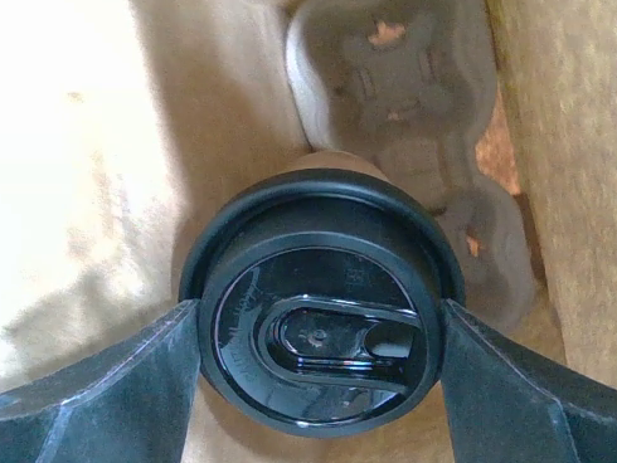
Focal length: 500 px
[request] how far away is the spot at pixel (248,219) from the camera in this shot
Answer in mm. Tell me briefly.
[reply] 139 mm or so.
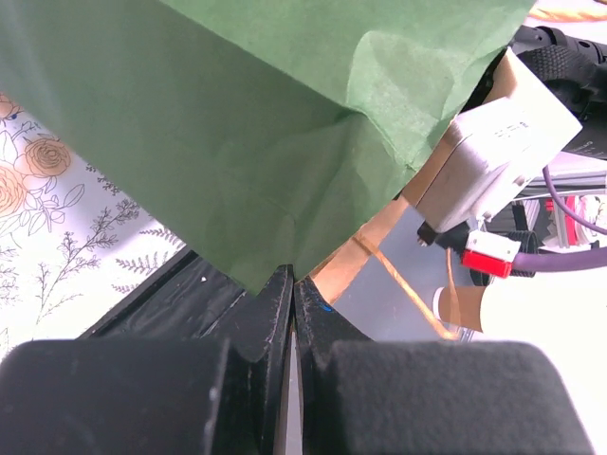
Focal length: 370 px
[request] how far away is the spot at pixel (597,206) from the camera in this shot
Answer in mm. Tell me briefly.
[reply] 1248 mm or so.
